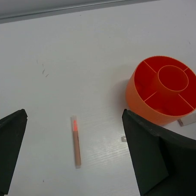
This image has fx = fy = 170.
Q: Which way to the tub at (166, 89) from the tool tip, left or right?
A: right
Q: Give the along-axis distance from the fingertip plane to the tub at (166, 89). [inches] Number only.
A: 5.3
